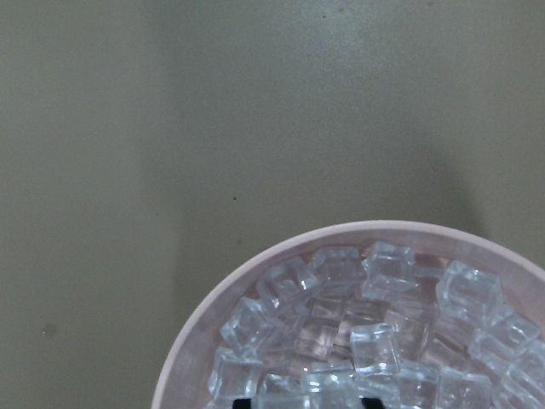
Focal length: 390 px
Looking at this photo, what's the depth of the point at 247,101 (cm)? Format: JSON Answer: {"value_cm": 26.1}
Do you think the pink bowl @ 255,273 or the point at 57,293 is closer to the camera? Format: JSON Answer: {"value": "pink bowl @ 255,273"}
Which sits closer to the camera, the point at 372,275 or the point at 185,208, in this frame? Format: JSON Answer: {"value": "point at 372,275"}
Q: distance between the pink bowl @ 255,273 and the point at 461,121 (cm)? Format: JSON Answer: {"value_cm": 16.2}
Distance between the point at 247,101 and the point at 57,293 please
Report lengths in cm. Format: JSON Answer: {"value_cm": 19.0}
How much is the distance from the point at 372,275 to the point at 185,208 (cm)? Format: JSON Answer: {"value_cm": 13.3}
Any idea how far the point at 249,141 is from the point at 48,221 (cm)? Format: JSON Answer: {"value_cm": 15.4}
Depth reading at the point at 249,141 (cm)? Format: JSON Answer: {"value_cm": 26.1}
